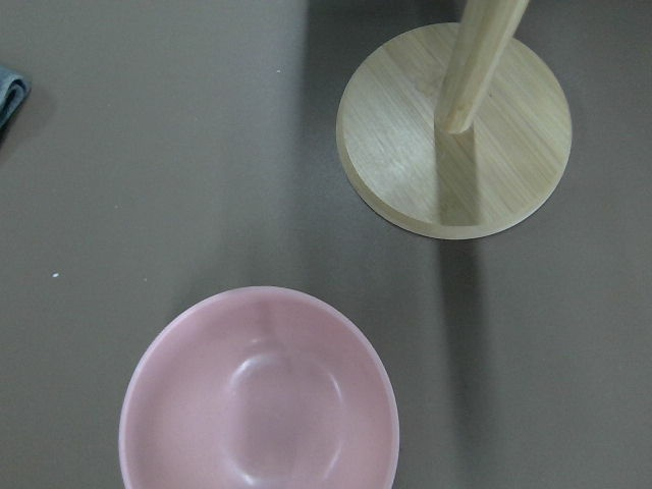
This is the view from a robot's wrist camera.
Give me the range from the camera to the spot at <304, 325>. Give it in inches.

about 10.4in

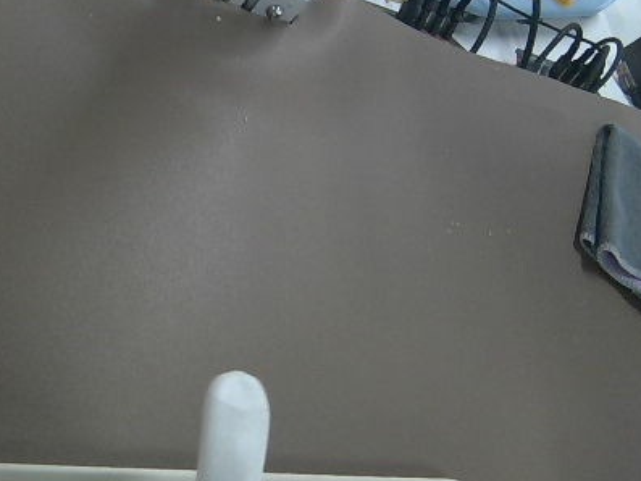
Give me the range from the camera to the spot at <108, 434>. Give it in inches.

about 11.9in

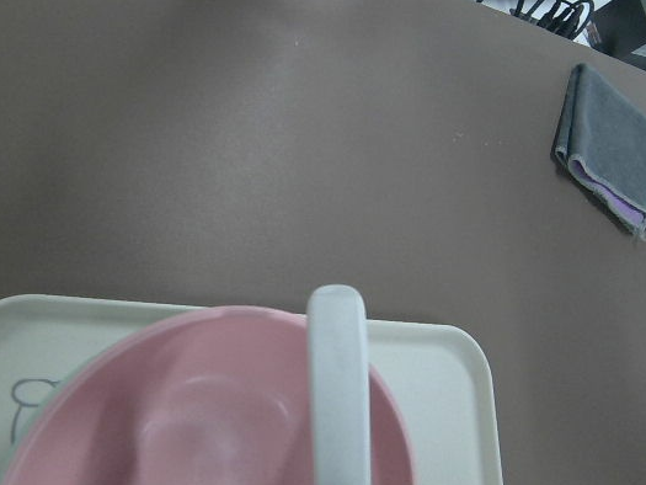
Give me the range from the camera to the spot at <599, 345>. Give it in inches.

about 18.1in

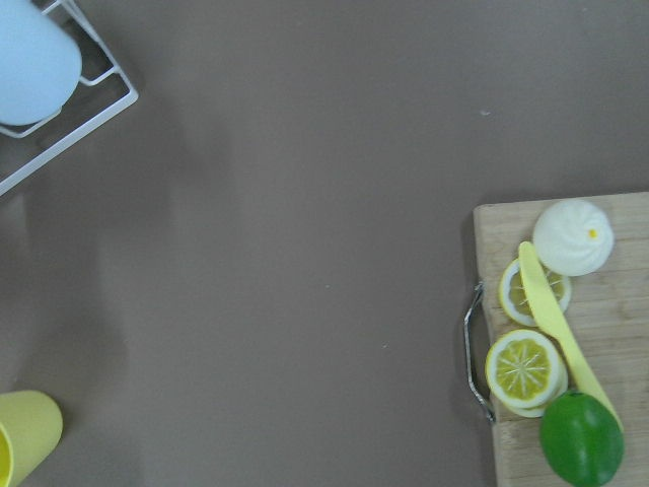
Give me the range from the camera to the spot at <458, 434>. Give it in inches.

about 15.2in

